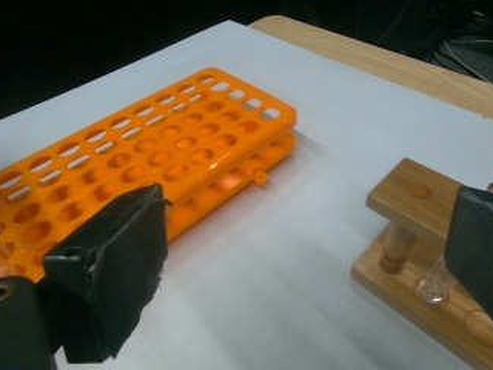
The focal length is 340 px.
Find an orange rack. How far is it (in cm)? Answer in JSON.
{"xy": [196, 141], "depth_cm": 25.8}
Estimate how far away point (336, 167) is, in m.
0.292
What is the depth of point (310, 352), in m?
0.193
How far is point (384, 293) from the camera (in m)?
0.203
